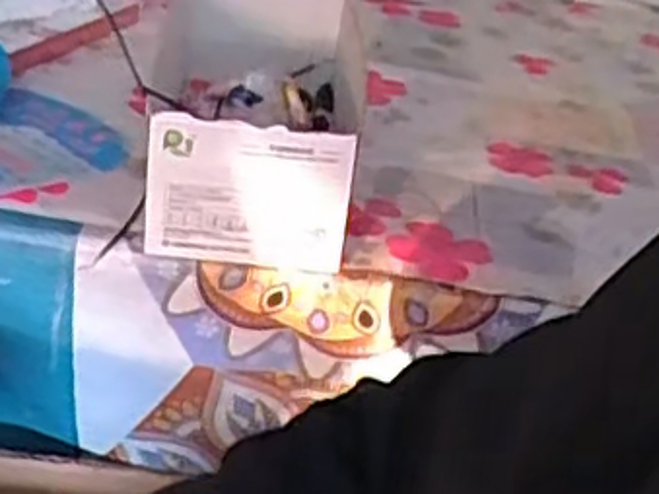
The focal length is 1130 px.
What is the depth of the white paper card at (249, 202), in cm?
66.7
